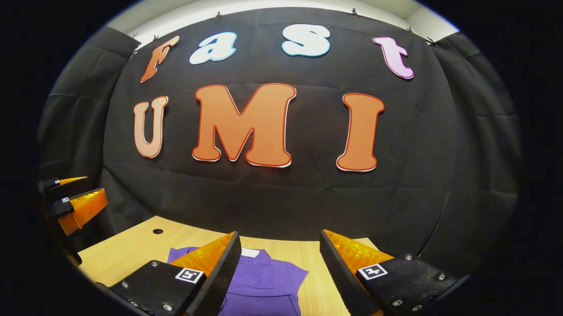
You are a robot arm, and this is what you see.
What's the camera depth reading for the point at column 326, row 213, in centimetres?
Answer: 59.4 centimeters
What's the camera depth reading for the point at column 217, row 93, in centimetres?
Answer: 51.1 centimeters
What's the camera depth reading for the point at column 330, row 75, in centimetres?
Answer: 49.6 centimeters
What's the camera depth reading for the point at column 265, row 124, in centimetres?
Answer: 52.3 centimeters
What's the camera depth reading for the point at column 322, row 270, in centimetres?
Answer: 43.3 centimeters
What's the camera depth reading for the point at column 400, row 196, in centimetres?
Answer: 56.2 centimeters
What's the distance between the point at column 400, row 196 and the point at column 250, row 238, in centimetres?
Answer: 69.2 centimeters
